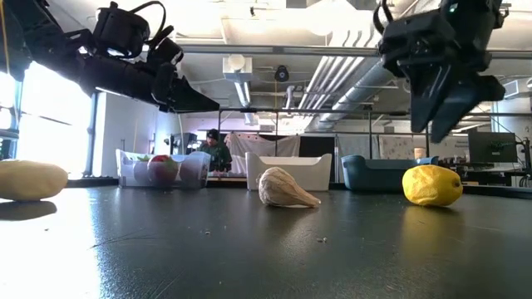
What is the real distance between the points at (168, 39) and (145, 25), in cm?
6.1
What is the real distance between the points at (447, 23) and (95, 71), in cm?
45.8
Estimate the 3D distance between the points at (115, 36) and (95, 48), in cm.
4.3
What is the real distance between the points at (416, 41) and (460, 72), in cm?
5.5
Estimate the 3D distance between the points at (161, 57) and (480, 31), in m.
0.42
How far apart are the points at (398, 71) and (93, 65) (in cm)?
44.8
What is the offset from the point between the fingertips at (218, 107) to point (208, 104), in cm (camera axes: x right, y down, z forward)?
-1.4, -0.3, -1.8
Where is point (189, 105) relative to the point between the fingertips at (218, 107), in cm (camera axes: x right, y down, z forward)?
-4.3, 0.3, -3.5
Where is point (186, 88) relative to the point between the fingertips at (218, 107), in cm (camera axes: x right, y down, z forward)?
-4.5, -2.5, -4.0
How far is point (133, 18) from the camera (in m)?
0.44
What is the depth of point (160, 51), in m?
0.44
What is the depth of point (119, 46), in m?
0.43
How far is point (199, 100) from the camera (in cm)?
46.2
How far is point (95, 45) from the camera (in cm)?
43.4
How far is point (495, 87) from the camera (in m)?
0.32
